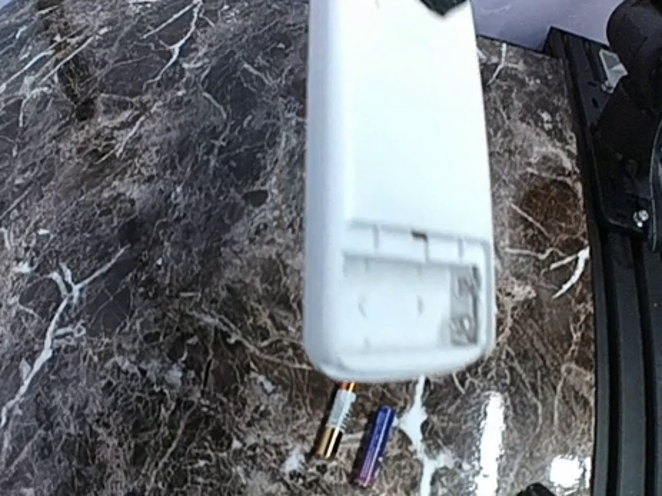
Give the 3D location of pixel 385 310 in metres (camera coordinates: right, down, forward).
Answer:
(0.012, 0.014, 0.108)

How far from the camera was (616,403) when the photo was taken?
10.20 inches

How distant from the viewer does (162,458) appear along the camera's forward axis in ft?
0.75

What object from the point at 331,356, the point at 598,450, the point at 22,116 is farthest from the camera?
the point at 22,116

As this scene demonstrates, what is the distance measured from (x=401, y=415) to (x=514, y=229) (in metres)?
0.16

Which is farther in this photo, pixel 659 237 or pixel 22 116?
pixel 22 116

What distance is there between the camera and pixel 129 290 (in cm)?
28.4

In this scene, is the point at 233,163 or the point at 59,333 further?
the point at 233,163

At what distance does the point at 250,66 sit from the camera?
420 millimetres

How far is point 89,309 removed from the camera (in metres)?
0.27

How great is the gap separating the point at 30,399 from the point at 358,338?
234 millimetres

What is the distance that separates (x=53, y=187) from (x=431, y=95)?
12.25 inches

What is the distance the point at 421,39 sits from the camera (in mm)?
123

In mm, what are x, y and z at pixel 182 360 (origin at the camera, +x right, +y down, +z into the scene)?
(-83, 63, 261)

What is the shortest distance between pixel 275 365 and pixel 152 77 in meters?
0.29

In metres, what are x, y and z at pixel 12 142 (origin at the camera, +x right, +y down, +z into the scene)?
(-0.273, -0.093, 0.354)

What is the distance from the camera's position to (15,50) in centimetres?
43.8

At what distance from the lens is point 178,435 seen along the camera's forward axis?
0.777ft

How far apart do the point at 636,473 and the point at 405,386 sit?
15.6 centimetres

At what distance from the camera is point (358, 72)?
0.362 feet

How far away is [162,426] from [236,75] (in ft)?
0.99

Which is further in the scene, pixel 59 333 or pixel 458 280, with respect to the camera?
pixel 59 333

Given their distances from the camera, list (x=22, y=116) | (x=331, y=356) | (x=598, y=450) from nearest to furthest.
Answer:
1. (x=331, y=356)
2. (x=598, y=450)
3. (x=22, y=116)
